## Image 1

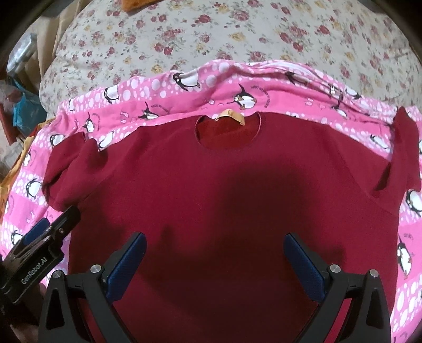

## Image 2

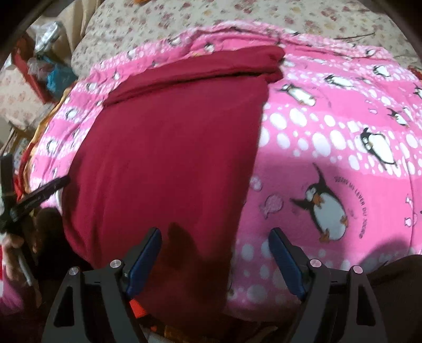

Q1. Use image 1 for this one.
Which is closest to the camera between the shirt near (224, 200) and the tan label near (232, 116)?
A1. The shirt.

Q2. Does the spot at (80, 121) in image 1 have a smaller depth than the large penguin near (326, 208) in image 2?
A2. Nope.

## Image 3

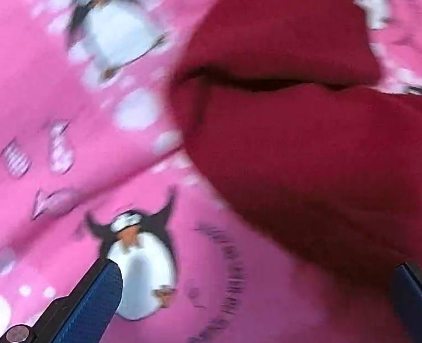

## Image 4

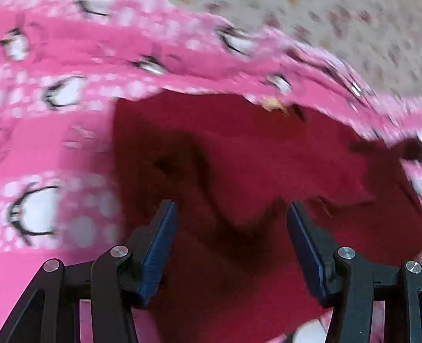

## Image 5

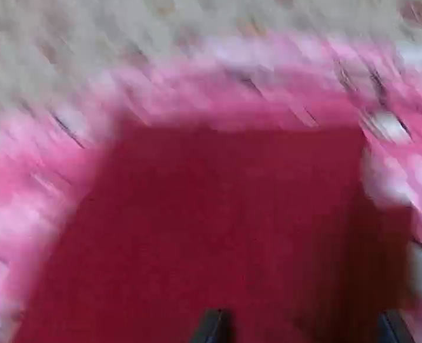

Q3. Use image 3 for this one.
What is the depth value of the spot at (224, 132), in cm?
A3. 16.7 cm.

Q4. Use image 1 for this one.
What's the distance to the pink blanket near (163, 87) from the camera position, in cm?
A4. 25.3 cm.

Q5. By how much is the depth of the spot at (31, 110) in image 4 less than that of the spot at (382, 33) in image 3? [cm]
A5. 4.7 cm.

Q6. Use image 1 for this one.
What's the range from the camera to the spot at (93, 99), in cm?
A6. 28.3 cm.

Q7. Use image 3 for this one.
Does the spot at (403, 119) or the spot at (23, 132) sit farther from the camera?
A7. The spot at (403, 119).

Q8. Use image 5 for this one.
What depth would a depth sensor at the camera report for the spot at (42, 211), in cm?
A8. 37.5 cm.

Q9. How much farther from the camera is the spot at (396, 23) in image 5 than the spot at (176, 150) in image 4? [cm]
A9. 4.4 cm.

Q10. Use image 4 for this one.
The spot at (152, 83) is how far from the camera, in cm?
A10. 27.5 cm.

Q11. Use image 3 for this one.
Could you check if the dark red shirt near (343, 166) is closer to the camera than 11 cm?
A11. Nope.

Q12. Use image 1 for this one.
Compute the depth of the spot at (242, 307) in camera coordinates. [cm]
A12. 9.4 cm.

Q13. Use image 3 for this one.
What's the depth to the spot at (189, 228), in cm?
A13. 14.5 cm.

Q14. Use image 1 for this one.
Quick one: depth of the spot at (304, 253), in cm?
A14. 8.0 cm.

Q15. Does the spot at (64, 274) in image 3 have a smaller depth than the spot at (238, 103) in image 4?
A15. Yep.

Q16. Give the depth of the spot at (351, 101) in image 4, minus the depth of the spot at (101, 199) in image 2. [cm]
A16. 22.9 cm.

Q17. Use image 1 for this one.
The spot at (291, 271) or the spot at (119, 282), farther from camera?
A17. The spot at (291, 271).

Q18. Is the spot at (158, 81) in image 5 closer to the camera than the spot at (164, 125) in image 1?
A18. Nope.

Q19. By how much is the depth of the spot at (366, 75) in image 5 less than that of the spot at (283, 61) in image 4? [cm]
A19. 7.6 cm.

